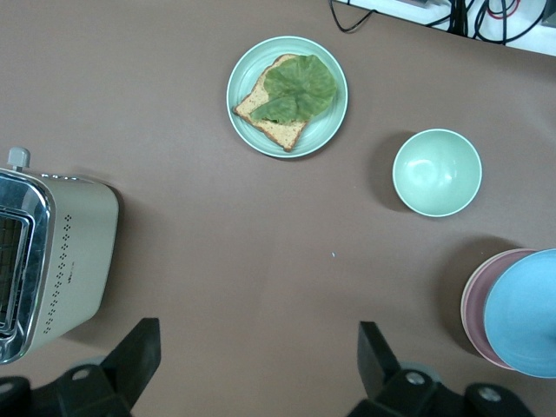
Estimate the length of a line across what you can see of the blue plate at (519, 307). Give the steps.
Real span ≈ 15.7 cm
Opposite edges: (520, 260), (520, 371)
Span in the image = 371 − 260 = 111 px
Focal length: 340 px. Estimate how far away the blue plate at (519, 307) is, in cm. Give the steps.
Depth = focal length × real span / span in the image = 340 × 15.7 / 111 = 48.1 cm
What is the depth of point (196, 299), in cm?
58.8
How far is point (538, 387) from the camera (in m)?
0.564
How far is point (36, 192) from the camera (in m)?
0.417
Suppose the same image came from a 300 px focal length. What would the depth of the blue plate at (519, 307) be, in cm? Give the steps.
Depth = focal length × real span / span in the image = 300 × 15.7 / 111 = 42.4 cm
